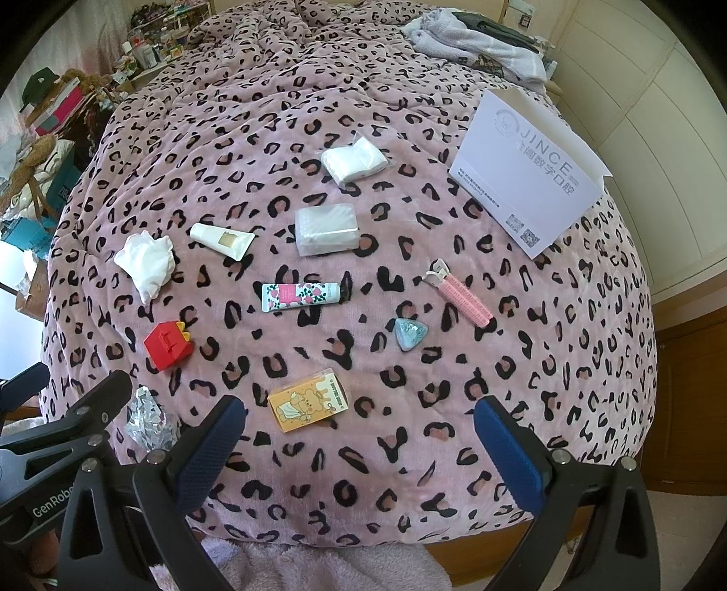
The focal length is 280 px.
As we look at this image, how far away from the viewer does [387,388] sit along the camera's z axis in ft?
1.13

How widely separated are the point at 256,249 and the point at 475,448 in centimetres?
40.5

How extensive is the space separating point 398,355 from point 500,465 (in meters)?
0.27

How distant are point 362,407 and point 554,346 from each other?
0.31 m

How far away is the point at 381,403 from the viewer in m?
0.34

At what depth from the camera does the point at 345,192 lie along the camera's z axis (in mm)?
394

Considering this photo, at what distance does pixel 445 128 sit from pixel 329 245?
375 millimetres

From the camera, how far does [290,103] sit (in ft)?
1.52

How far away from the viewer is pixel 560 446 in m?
0.32

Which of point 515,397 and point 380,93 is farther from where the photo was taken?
point 380,93

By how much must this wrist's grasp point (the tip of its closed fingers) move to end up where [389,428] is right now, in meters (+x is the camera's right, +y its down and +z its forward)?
(0.039, 0.105, 0.198)

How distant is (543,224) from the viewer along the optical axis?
12.63 inches

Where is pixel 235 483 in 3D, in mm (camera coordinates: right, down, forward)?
(-156, 216, 286)

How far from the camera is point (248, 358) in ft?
1.12

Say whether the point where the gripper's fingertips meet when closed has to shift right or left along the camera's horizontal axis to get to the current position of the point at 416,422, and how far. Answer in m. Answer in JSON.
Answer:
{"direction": "right", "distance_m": 0.073}

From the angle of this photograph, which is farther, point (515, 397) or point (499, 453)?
point (515, 397)

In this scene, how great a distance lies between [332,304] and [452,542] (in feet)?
1.31

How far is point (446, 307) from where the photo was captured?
1.180ft

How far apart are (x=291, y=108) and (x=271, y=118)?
1.83 inches

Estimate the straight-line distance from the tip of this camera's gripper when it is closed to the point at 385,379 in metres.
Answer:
0.22

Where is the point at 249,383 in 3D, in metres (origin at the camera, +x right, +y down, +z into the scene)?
(-0.141, 0.089, 0.336)

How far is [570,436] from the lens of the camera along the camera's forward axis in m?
0.33

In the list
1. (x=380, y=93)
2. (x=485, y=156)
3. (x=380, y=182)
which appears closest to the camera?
(x=485, y=156)

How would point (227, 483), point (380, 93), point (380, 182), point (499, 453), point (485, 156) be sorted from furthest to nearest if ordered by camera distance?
point (380, 93) > point (380, 182) > point (485, 156) > point (227, 483) > point (499, 453)

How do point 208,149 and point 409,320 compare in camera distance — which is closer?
point 409,320

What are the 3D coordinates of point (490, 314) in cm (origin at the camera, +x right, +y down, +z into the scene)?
(17.7, 0.1, 34.3)

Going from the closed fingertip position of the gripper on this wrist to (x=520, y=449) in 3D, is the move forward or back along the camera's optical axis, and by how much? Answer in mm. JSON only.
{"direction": "back", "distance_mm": 58}
